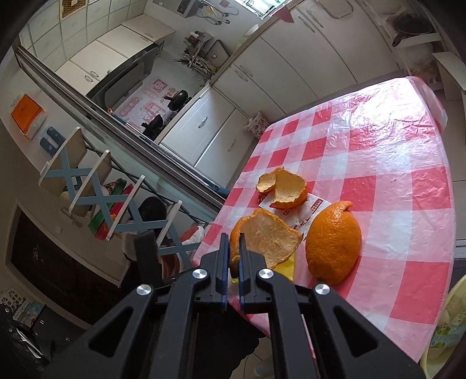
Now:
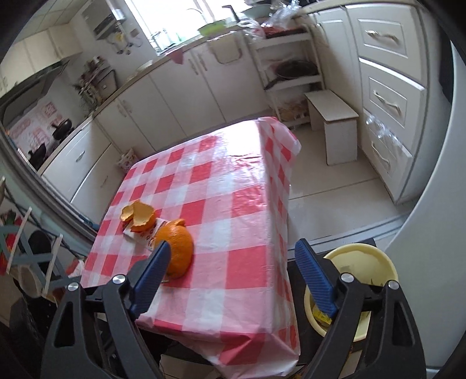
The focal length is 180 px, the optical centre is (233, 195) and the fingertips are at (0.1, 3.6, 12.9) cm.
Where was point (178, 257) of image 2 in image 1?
[341, 261]
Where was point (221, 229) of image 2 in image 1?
[400, 225]
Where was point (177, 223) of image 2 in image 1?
[344, 208]
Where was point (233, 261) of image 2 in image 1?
[410, 278]
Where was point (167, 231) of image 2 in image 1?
[331, 220]
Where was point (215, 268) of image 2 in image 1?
[386, 283]
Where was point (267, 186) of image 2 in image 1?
[449, 170]
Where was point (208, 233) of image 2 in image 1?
[382, 227]
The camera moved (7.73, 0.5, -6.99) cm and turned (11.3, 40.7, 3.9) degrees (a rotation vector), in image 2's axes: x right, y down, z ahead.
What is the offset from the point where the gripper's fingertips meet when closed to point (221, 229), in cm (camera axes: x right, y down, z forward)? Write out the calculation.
Same point in image 1: (400, 225)
Lens distortion: too large to triangulate
Estimated depth ≈ 27.5 cm
Right of the camera = (x − centre x) × depth ÷ focal length = (221 − 233) × 27.5 ÷ 180 = -1.8 cm
Down from the camera = (y − centre y) × depth ÷ focal length = (229 − 195) × 27.5 ÷ 180 = 5.2 cm
Offset = (right, down, depth) − fingertips = (-1.8, 5.2, 27.5) − (0.1, 3.6, 12.9) = (-1.9, 1.6, 14.6) cm
Is that point where the fingertips would close? no
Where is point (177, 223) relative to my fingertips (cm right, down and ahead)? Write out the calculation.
Same point in image 1: (344, 208)
Lens distortion: too large to triangulate
Estimated depth ≈ 28.4 cm
Right of the camera ≈ -9.2 cm
Down from the camera ≈ 4.6 cm
Offset = (right, down, depth) − fingertips = (-9.2, 4.6, 28.4) − (0.1, 3.6, 12.9) = (-9.3, 1.0, 15.5) cm
Is that point where the fingertips would close? no
